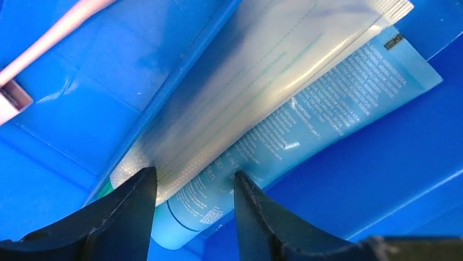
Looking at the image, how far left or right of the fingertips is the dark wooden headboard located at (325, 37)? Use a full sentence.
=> I can't spot any dark wooden headboard.
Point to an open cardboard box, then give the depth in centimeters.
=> I don't see any open cardboard box in this image.
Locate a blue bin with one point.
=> (21, 178)
